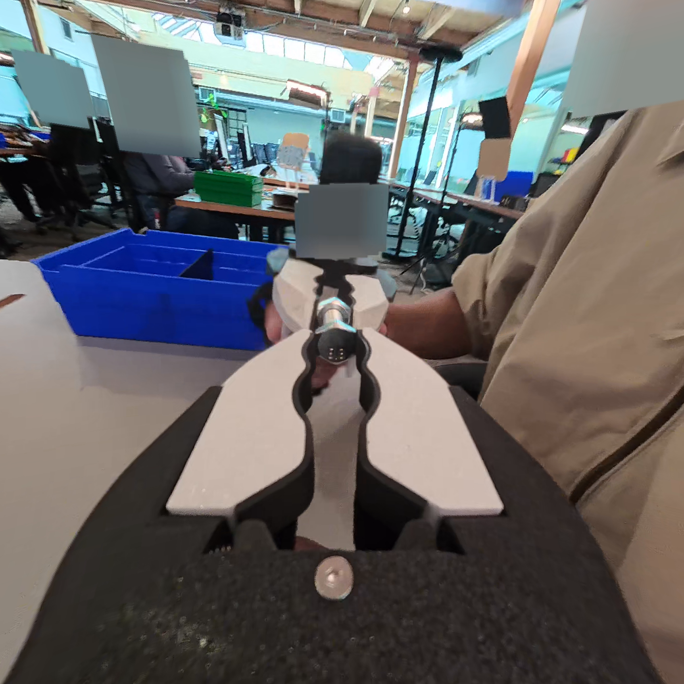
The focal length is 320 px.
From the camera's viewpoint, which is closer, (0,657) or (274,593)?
(274,593)

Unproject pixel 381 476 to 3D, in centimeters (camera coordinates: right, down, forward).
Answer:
(0.8, 2.9, 6.8)

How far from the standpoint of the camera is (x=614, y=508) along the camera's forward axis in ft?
0.746

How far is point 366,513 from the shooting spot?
9.99 inches

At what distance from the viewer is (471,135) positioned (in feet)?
14.311

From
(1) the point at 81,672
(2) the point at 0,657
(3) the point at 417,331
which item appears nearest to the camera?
(1) the point at 81,672

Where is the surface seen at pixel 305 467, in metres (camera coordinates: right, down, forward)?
(-0.008, 0.028, 0.069)

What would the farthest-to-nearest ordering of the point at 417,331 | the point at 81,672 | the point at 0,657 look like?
the point at 417,331, the point at 0,657, the point at 81,672

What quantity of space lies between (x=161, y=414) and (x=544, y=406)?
1.210 ft

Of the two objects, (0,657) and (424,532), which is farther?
(0,657)

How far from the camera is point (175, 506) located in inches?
2.41

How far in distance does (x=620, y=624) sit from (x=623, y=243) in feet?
1.003

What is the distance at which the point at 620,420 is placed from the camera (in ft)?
0.777

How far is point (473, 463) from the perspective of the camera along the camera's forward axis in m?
0.071

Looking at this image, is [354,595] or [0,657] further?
[0,657]

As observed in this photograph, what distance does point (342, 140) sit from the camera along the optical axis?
0.734 ft

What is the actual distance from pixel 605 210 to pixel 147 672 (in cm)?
38.2

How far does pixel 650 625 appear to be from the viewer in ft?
0.604

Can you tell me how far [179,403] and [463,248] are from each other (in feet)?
10.307

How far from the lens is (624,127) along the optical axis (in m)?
0.296

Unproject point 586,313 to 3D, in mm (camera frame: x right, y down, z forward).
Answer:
(203, -23, 271)

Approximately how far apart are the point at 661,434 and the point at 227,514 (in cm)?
28.6

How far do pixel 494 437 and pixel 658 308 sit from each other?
0.799 ft
